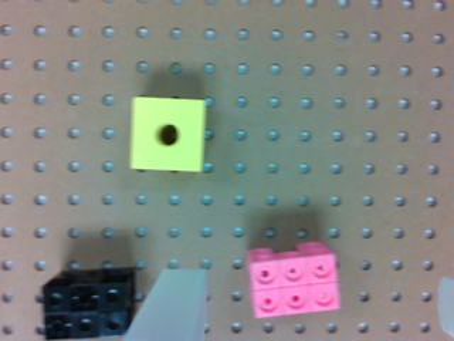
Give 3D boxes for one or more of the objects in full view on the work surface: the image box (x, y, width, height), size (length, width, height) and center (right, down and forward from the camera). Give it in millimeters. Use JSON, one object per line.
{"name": "pink toy brick", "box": [248, 249, 31, 41], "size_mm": [21, 20, 40], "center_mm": [25, 71, 324]}
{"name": "pink toy brick", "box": [277, 251, 31, 36], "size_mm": [20, 20, 40], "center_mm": [46, 69, 325]}
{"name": "pink toy brick", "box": [297, 242, 41, 42], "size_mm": [23, 20, 40], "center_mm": [66, 66, 325]}
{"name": "yellow cube block", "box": [131, 97, 75, 75], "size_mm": [51, 50, 31], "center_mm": [-42, -26, 321]}

